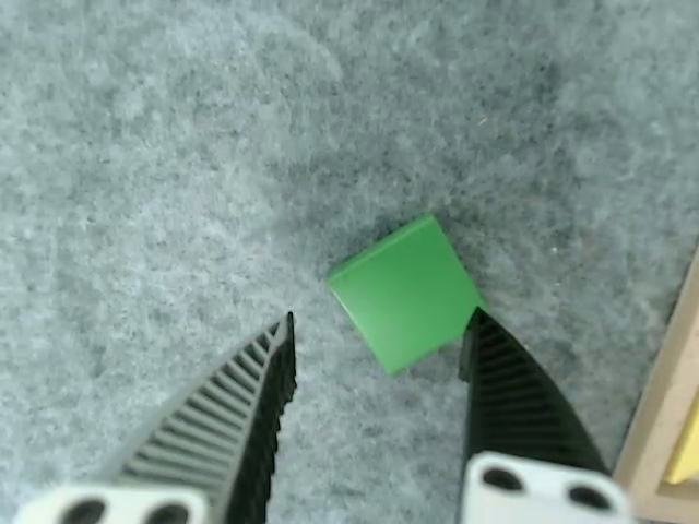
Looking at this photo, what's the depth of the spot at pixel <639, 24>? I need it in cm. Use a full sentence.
The scene depth at the spot at pixel <639, 24> is 13 centimeters.

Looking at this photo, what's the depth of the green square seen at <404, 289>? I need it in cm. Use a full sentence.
The scene depth at the green square seen at <404, 289> is 14 centimeters.

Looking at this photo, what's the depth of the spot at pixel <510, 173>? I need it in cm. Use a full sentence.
The scene depth at the spot at pixel <510, 173> is 14 centimeters.

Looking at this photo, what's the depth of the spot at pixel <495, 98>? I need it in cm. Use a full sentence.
The scene depth at the spot at pixel <495, 98> is 14 centimeters.

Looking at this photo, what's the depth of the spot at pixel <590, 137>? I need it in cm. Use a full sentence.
The scene depth at the spot at pixel <590, 137> is 14 centimeters.

